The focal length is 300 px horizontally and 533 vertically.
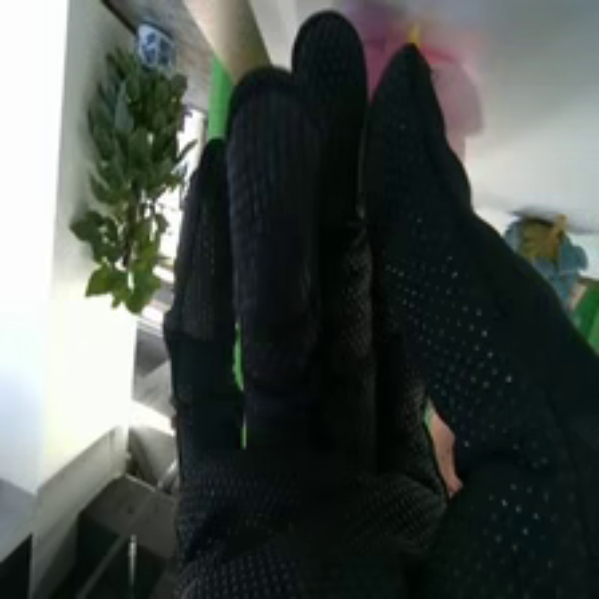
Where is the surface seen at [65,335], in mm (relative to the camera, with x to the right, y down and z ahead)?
(-1952, 178, 2466)

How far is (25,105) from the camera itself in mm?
2176

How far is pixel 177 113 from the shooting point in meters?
2.635

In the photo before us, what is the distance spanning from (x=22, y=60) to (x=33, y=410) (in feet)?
4.831

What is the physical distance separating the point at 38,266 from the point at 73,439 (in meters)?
0.951

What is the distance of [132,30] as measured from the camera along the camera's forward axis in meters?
2.634

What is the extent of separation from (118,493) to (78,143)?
6.156 ft

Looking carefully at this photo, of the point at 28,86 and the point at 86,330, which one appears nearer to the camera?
the point at 28,86

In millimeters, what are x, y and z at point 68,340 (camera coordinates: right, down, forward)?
(-1949, 204, 2490)

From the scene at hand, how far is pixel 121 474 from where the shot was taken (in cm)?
332.5

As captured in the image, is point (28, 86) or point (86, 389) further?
point (86, 389)

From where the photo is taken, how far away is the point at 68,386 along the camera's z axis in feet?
8.379

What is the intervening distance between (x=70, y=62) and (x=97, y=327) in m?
1.280

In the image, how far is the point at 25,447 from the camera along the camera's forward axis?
7.781 ft

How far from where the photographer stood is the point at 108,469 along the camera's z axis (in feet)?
10.356

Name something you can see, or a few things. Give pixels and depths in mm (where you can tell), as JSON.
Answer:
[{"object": "leafy plant", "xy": [132, 175], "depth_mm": 2483}, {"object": "pink bloom", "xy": [458, 92]}]

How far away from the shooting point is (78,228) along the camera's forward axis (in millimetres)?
2410
